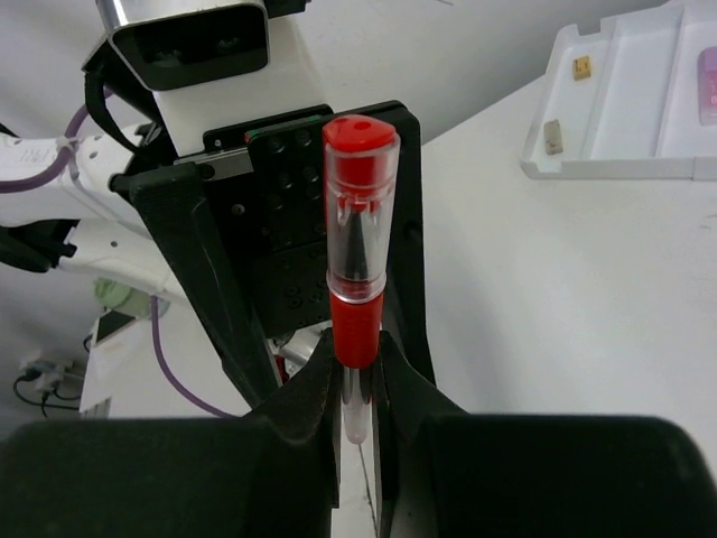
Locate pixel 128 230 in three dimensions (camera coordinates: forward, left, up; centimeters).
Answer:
(45.5, 24.7, 4.6)

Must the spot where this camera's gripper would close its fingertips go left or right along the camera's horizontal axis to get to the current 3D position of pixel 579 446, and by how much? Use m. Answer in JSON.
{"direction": "right", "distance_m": 0.019}

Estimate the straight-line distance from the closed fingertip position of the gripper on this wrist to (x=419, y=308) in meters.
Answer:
0.030

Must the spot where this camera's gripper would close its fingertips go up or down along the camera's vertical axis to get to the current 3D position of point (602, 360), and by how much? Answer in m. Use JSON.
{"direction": "down", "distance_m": 0.070}

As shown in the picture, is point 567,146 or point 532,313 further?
point 567,146

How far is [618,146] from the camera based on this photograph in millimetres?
569

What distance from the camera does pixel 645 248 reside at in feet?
1.633

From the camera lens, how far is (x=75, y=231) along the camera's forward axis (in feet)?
1.426

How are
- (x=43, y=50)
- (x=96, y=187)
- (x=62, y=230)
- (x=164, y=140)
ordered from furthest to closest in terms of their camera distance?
(x=43, y=50)
(x=62, y=230)
(x=96, y=187)
(x=164, y=140)

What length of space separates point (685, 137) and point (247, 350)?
1.966ft

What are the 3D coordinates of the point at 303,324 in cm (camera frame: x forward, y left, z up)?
(21.0, 3.0, -2.4)

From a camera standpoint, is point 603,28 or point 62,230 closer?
point 62,230

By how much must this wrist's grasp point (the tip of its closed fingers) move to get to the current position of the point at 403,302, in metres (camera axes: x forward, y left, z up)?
(0.016, -0.017, 0.011)

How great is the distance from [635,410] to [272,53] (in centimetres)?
45.9

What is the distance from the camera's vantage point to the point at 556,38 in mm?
726

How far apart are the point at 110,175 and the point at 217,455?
321 millimetres

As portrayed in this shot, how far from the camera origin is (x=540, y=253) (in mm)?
558

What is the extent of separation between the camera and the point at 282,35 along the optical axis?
0.149 metres

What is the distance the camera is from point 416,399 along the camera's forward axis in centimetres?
8.7

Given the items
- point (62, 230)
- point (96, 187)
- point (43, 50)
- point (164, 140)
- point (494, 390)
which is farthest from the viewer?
point (43, 50)

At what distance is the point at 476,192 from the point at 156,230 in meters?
0.571

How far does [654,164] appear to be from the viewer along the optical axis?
0.508 m

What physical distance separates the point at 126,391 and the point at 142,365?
0.182 feet

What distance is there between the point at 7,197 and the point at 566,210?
0.584 meters

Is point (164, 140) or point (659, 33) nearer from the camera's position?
point (164, 140)

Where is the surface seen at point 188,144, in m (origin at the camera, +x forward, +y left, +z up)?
(0.161, 0.065, 0.048)

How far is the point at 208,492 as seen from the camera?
0.032 meters
